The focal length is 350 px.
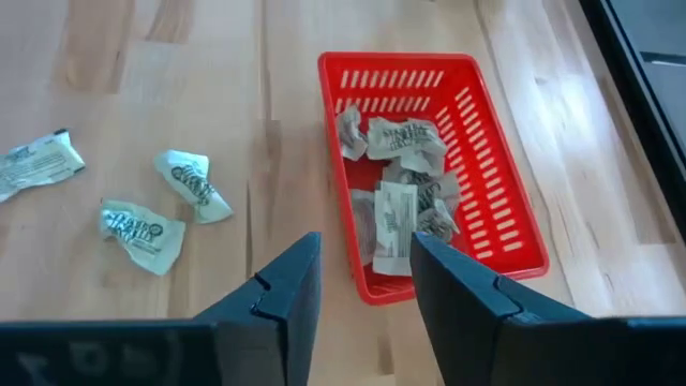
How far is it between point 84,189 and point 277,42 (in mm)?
174

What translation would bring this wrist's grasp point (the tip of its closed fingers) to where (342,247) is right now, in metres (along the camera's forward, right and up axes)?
(0.123, -0.010, -0.018)

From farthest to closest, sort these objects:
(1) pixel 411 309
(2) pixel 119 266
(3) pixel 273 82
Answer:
(3) pixel 273 82
(1) pixel 411 309
(2) pixel 119 266

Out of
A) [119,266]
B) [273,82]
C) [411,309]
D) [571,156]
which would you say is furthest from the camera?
[571,156]

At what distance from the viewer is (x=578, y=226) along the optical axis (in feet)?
0.911

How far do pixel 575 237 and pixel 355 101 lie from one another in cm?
20.2

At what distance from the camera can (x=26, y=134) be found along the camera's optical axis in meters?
0.216

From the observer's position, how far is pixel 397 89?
0.252 m

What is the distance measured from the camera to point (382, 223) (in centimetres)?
22.0

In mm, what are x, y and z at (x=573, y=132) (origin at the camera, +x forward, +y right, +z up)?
(314, 211, 53)

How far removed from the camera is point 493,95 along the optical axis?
31.1 centimetres

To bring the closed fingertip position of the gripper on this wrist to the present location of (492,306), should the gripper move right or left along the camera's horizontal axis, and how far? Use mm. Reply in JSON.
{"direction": "right", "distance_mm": 16}

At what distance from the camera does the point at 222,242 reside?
21.7 cm

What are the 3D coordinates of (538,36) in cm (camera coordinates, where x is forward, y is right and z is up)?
(35.4, 20.2, 15.8)

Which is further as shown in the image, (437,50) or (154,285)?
(437,50)

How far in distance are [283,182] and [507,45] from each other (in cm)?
26.3

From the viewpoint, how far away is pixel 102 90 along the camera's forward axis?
23.7cm

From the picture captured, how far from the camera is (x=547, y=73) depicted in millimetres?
336

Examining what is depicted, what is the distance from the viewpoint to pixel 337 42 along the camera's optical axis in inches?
11.65

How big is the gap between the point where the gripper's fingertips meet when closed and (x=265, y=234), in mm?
130

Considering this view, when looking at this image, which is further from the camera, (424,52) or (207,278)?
(424,52)

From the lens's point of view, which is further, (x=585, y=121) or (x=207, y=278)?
(x=585, y=121)

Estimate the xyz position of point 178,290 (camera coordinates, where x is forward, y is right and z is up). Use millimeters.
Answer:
(203, -95, -57)

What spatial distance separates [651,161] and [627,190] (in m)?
0.047

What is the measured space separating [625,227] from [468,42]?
21.1cm

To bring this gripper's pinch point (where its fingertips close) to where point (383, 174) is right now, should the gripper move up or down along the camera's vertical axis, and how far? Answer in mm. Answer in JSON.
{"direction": "up", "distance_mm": 31}

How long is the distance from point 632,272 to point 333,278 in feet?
0.782
